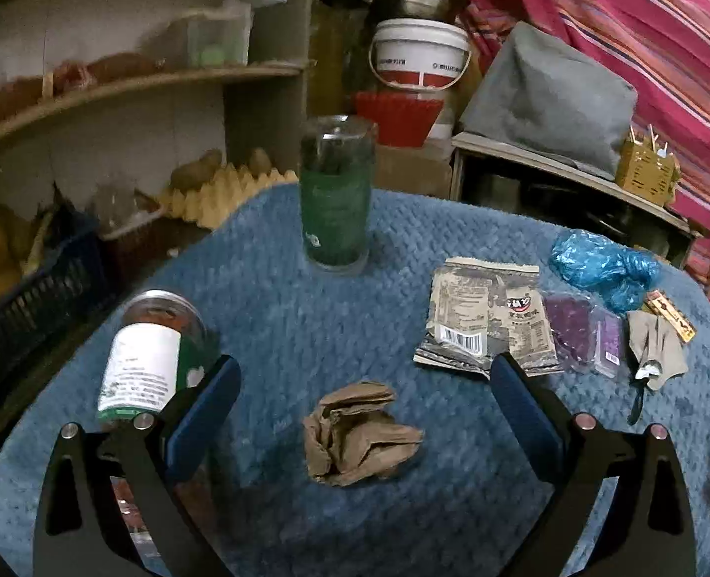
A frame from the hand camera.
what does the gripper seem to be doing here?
reaching for the crumpled paper
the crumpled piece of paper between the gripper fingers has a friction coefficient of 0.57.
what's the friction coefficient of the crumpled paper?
its friction coefficient is 0.57.
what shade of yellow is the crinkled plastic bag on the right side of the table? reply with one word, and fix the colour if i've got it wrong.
blue
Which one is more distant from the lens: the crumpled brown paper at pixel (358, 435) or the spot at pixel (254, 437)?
spot at pixel (254, 437)
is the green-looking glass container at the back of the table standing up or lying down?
it's standing upright.
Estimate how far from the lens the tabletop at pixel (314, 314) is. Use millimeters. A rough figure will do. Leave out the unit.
222
